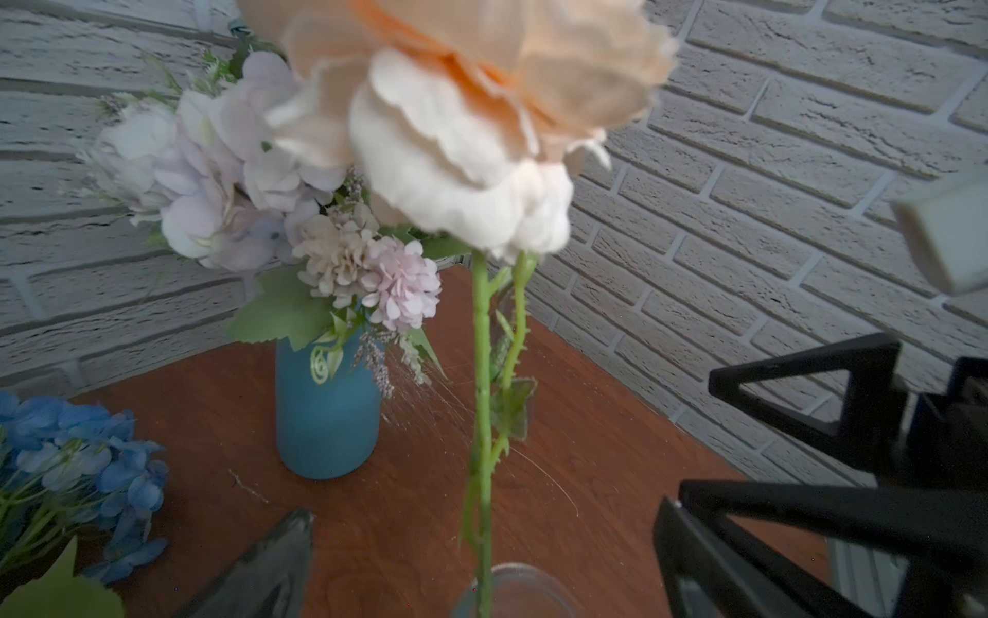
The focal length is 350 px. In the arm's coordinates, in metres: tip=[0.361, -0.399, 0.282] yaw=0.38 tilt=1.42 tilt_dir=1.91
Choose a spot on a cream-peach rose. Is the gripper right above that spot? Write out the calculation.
Cream-peach rose: at (470, 134)
Spot straight below the gripper: below the image
Gap right in the image ≈ -0.022 m
Gap up in the image ≈ 0.012 m
Image right, in the arm's axes = (cos(yaw), sin(yaw)) = (cos(0.38), sin(0.38)) = (0.929, 0.371)
Image up, in the arm's axes = (-sin(yaw), cos(yaw)) = (-0.371, 0.929)
Move = gap right × image right + gap up × image up = -0.022 × (0.929, 0.371) + 0.012 × (-0.371, 0.929) = (-0.025, 0.003) m
Goal = tip + move = (0.361, -0.399) + (-0.025, 0.003) = (0.336, -0.396) m
Length of the move = √((-0.025)² + 0.003²) = 0.025 m
Lined up (within 0.02 m)? 0.025 ≥ 0.02, so no
